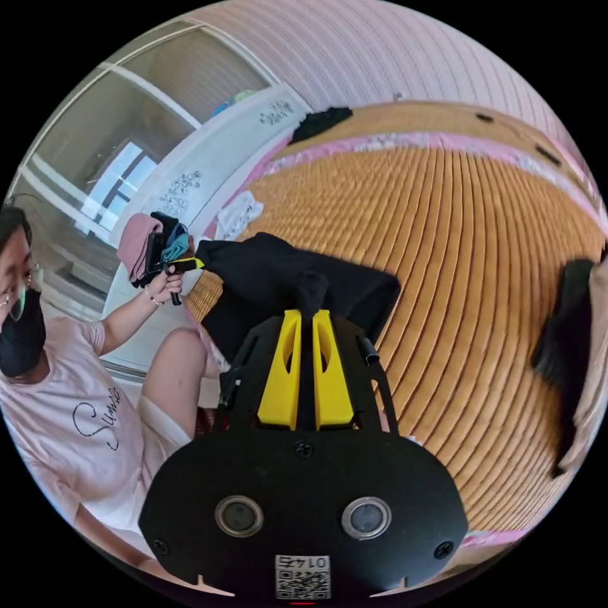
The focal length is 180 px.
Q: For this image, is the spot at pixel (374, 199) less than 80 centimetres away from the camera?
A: Yes.
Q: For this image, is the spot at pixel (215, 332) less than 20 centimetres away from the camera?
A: No.
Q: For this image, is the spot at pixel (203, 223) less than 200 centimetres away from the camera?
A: Yes.
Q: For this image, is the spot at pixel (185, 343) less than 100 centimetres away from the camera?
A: Yes.
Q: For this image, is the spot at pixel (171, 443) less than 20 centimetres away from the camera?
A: No.
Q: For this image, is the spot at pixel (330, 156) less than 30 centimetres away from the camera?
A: No.
